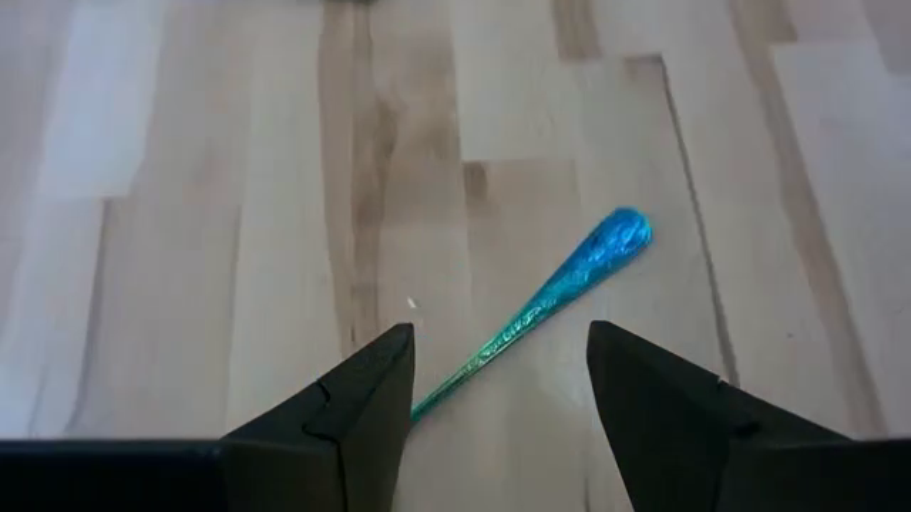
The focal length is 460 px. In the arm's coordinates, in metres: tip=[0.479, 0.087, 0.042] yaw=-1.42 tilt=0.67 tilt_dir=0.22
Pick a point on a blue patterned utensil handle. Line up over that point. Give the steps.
Blue patterned utensil handle: pixel (618, 239)
Where the gripper would land: (498, 362)
Offset right in the picture: about 0.044 m
Offset up in the picture: about 0.044 m
Picture right, in the arm's axes = (cos(yaw), sin(yaw)) = (cos(-1.42), sin(-1.42)) = (0.150, -0.989)
Picture up, in the arm's axes = (-sin(yaw), cos(yaw)) = (0.989, 0.150)
Move = offset right * picture right + offset up * picture up = 0.044 * (0.150, -0.989) + 0.044 * (0.989, 0.150) = (0.050, -0.037) m
Target = tip + move = (0.479, 0.087) + (0.050, -0.037) = (0.529, 0.050) m
Length of the move = sqrt(0.050^2 + (-0.037)^2) = 0.062 m
Already lined up (within 0.02 m)? 0.062 >= 0.02, so no
